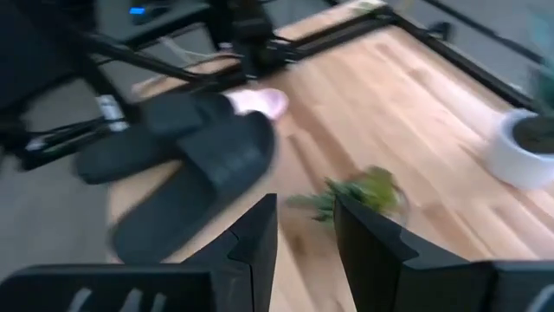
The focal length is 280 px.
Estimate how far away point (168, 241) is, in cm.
31.3
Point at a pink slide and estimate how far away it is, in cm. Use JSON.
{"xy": [266, 100], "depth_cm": 65.2}
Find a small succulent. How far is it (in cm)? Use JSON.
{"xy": [370, 189], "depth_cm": 39.9}
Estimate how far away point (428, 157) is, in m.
0.51
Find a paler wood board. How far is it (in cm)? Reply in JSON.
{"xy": [389, 111], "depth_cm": 59.2}
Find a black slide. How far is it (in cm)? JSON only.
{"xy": [228, 151], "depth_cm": 34.2}
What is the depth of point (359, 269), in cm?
8.0
